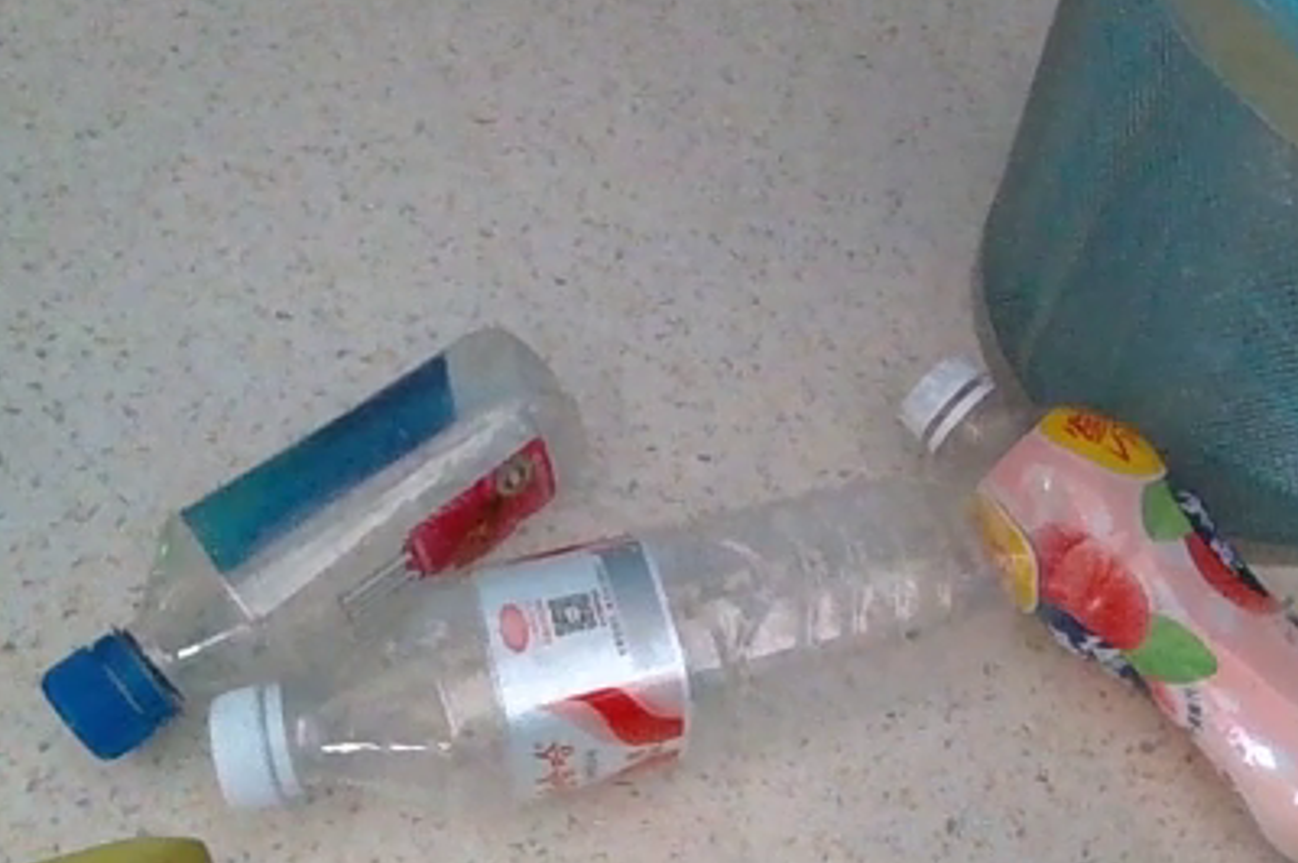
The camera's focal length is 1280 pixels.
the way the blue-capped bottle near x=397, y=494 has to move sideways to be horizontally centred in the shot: right.
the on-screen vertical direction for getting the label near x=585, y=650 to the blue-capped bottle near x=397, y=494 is up
